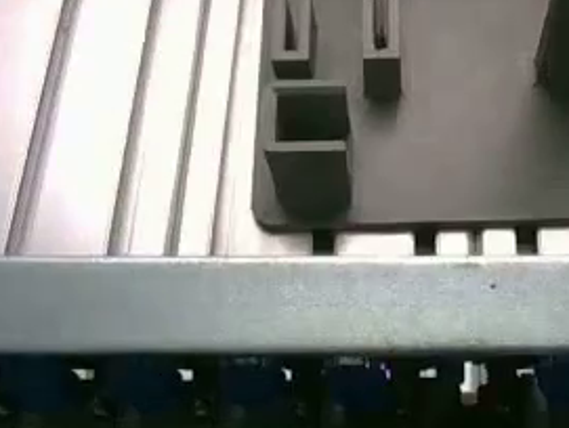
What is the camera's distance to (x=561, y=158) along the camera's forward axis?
0.326 meters

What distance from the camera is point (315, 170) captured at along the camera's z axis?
30.6cm

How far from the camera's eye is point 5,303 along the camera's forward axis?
0.466ft

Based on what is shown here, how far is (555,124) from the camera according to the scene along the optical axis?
33.4 cm

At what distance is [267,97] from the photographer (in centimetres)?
31.1

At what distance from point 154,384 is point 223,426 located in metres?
0.017

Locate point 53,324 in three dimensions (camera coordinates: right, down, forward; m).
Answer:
(-0.036, 0.018, 0.140)

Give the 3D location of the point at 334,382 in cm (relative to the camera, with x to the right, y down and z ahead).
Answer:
(1.0, 3.3, 16.2)

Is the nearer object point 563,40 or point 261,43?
point 563,40

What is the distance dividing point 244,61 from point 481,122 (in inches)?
4.29

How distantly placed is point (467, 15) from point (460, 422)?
0.243m

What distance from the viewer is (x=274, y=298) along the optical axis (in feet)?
0.445

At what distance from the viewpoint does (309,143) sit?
0.977 ft

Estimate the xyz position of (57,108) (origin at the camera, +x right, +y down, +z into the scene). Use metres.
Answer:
(-0.093, -0.045, 0.369)

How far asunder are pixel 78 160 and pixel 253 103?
0.074m

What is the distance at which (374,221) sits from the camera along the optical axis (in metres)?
0.325

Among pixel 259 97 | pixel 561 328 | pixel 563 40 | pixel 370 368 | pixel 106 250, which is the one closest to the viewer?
pixel 561 328

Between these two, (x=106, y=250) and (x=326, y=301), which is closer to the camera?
(x=326, y=301)

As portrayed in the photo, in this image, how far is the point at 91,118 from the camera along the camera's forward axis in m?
0.364

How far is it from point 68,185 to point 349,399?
215 millimetres

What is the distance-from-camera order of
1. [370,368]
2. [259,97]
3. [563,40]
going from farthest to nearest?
[259,97]
[563,40]
[370,368]

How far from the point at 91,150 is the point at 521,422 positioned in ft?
0.794
